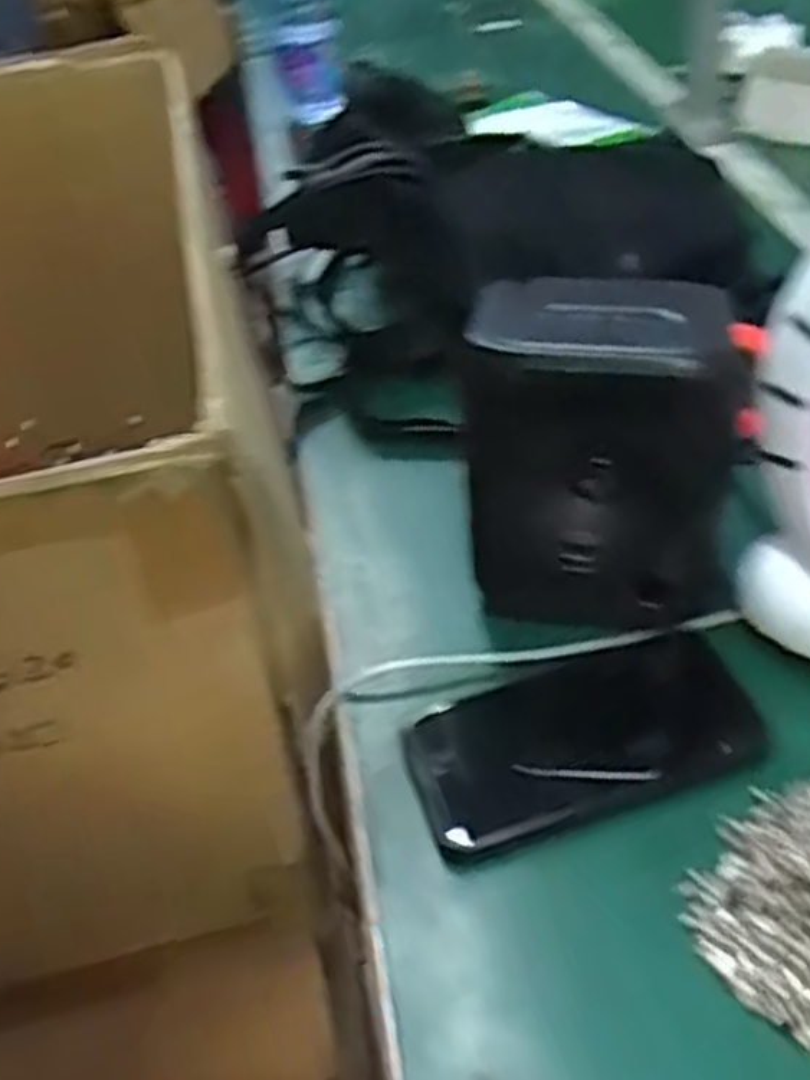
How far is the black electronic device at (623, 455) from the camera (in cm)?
50.6
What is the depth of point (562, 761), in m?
0.465
